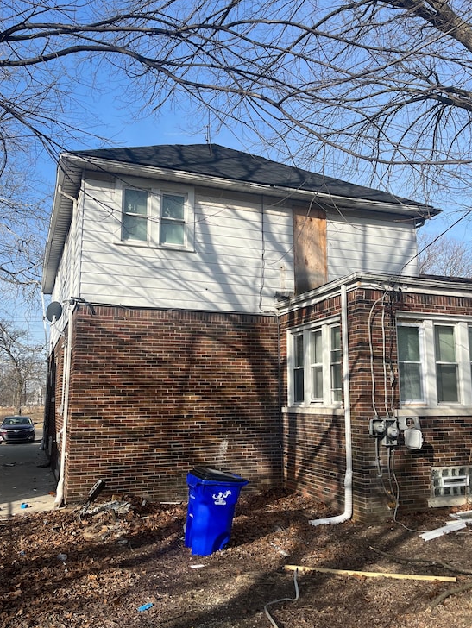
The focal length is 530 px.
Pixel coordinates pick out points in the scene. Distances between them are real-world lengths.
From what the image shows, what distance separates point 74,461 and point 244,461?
10.2 ft

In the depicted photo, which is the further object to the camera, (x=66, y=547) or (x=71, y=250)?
(x=71, y=250)

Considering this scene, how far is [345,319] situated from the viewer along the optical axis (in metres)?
8.45

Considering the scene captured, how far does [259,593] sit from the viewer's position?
522 cm

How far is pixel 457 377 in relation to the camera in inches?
346

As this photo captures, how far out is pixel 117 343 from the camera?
948 cm

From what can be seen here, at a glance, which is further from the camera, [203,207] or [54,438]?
[54,438]

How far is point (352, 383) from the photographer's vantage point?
8224mm

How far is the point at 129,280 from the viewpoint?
976 centimetres

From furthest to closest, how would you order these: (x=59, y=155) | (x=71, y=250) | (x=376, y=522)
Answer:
(x=71, y=250)
(x=376, y=522)
(x=59, y=155)

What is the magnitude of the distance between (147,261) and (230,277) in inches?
66.2

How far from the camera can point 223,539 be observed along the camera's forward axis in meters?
6.62

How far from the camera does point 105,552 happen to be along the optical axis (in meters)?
6.72

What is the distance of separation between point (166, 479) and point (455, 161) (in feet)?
22.8

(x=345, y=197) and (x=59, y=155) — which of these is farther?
(x=345, y=197)

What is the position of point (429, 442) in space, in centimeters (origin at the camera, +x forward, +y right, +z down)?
(825, 301, 199)

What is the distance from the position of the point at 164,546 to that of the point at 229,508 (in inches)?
44.7

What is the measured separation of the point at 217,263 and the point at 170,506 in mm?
4529

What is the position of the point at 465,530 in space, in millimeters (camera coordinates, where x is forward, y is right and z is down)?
(7135, 3087, 2905)

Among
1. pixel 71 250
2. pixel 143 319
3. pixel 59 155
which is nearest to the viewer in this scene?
pixel 59 155

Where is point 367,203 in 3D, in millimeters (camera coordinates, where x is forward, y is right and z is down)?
(11358, 2823, -2387)

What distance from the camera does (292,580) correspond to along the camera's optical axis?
5.59 meters

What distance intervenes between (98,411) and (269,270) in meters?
4.32
